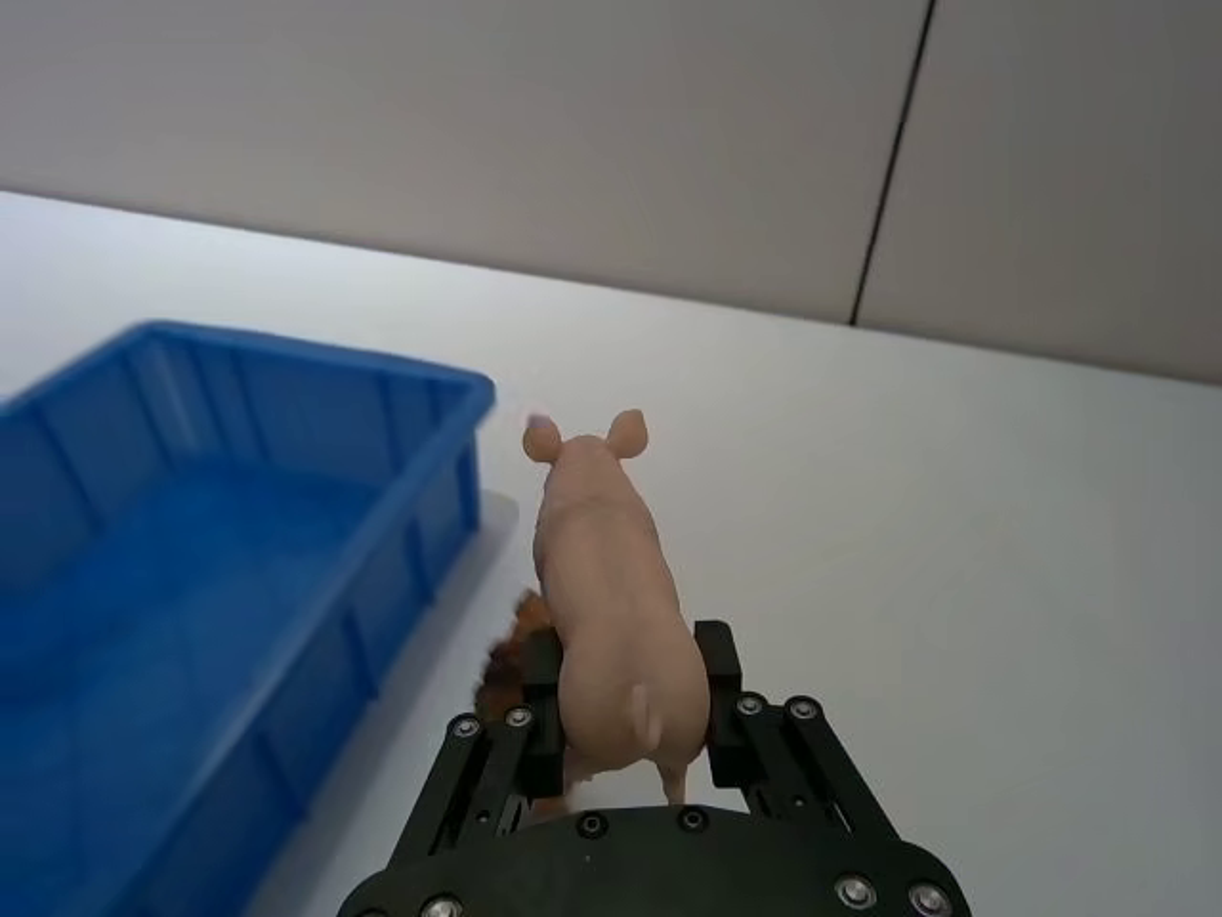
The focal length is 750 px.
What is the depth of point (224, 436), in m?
0.369
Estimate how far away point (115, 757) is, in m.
0.253
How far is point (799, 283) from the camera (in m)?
0.527
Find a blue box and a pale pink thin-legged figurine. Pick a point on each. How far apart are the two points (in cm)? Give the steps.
Blue box: pixel (239, 511), depth ≈ 34.8 cm
Pale pink thin-legged figurine: pixel (634, 682), depth ≈ 15.0 cm
Difference across the image ≈ 17.8 cm
Depth difference = 34.8 - 15.0 = 19.8 cm
Total distance = √(difference across the image² + depth difference²) = √(17.8² + 19.8²) = 26.6 cm
